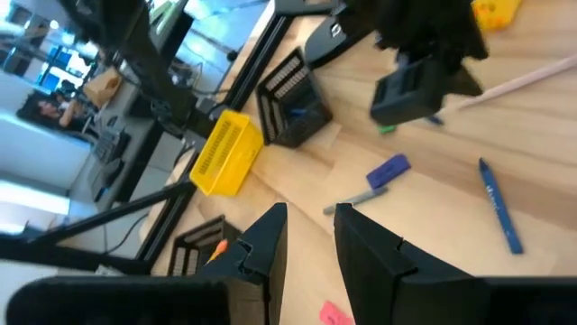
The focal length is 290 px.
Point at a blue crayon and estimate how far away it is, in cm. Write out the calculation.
Location: (491, 188)
Edge pixels: (480, 158), (518, 253)
Size in the image = sqrt((518 - 480)^2 + (253 - 158)^2) = 102 px
Physical size: about 8.7 cm
Distance from the camera = focal length * physical size / size in the image = 290 * 8.7 / 102 = 24.7 cm
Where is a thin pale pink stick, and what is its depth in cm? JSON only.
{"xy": [563, 64], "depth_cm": 26.1}
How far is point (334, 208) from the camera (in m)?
0.374
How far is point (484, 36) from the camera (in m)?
0.324
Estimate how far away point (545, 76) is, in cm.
26.8
